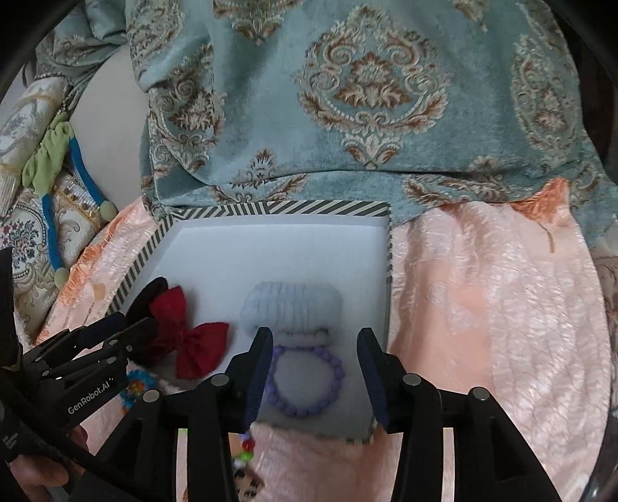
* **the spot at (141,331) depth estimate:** 14.5 cm
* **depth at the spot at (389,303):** 17.4 cm
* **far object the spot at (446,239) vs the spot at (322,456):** The spot at (446,239)
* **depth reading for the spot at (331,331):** 17.6 cm
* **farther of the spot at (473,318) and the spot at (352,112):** The spot at (352,112)
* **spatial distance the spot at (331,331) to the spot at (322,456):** 9.9 cm
